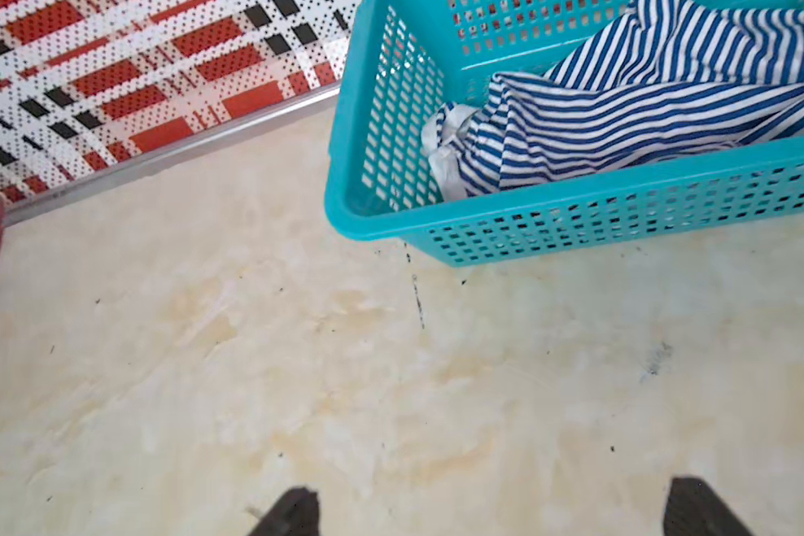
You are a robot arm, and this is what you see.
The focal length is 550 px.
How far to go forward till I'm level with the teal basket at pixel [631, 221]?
~235 mm.
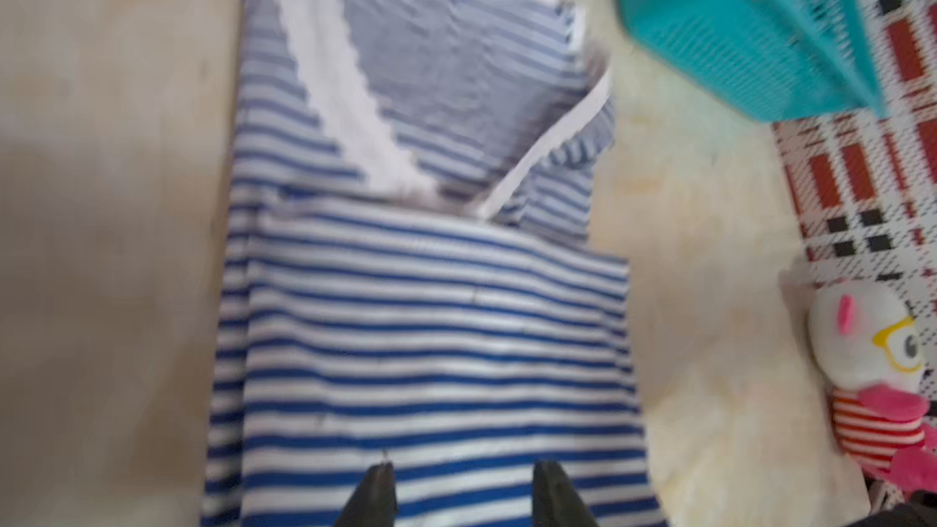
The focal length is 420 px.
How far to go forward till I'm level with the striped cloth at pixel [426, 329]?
~76 mm.
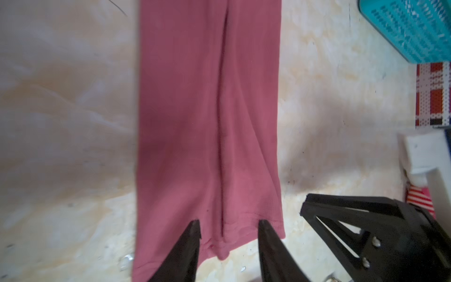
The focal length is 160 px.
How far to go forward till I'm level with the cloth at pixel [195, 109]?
~98 mm.
